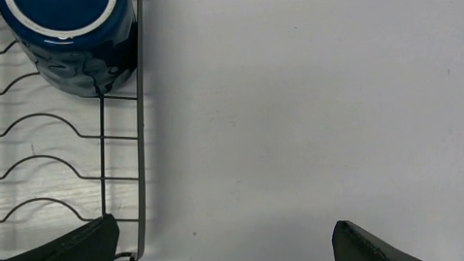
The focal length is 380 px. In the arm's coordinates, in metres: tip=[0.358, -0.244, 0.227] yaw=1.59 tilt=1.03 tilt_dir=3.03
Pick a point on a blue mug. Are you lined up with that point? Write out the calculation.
Blue mug: pixel (64, 4)
Spot straight below the gripper: (185, 229)
Offset right in the picture ≈ -0.092 m
Offset up in the picture ≈ 0.143 m
Picture right, in the arm's axes = (cos(yaw), sin(yaw)) = (cos(1.59), sin(1.59)) = (-0.019, 1.000)
Picture up, in the arm's axes = (-sin(yaw), cos(yaw)) = (-1.000, -0.019)
Move = offset right × picture right + offset up × picture up = -0.092 × (-0.019, 1.000) + 0.143 × (-1.000, -0.019) = (-0.141, -0.095) m
Goal = tip + move = (0.358, -0.244) + (-0.141, -0.095) = (0.217, -0.339) m
Distance to move = √((-0.141)² + (-0.095)²) = 0.170 m
Lined up (within 0.02 m)? 0.170 ≥ 0.02, so no
